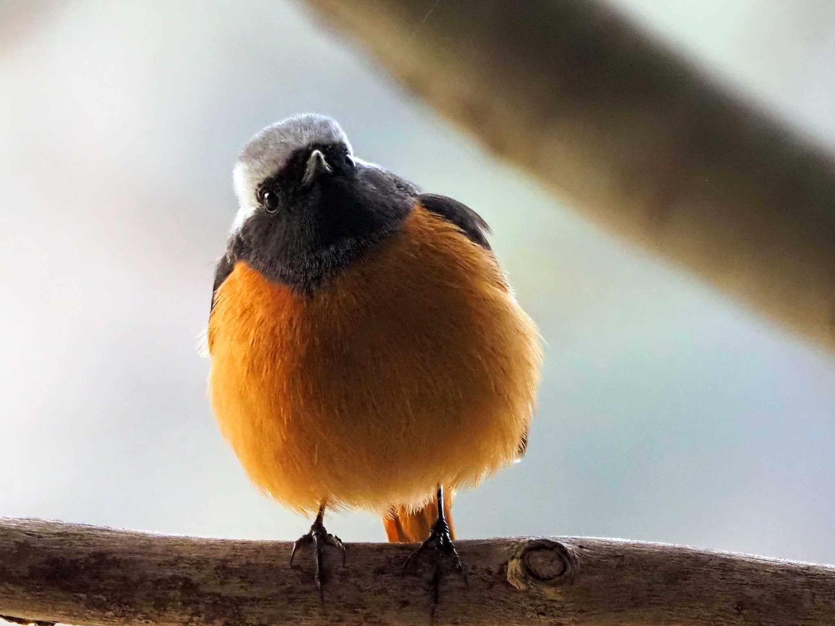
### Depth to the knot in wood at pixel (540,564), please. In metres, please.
0.252

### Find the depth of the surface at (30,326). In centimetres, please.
32.6

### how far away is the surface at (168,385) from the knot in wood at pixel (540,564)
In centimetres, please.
13.4

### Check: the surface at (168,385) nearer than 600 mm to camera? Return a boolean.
true

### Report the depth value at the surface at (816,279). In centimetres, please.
24.7

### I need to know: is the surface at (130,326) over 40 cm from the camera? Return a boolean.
false

